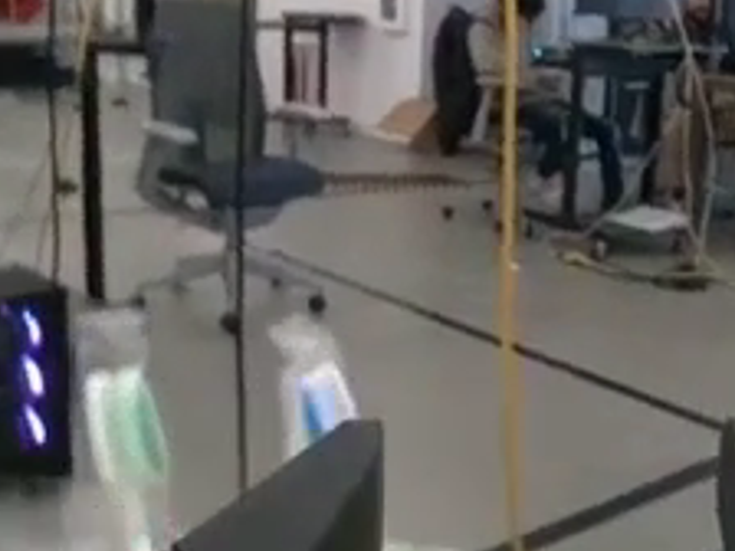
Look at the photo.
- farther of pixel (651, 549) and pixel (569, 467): pixel (569, 467)
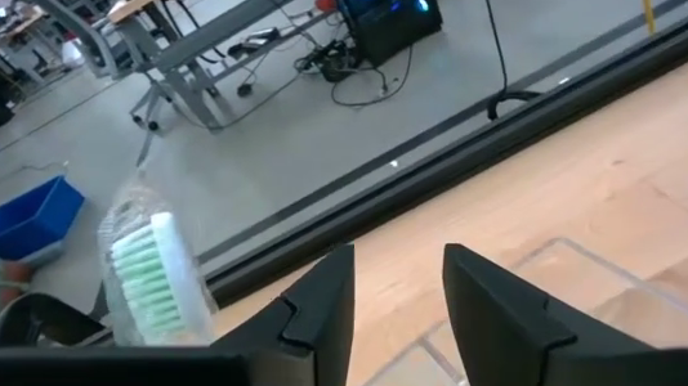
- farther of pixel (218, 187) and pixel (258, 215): pixel (218, 187)
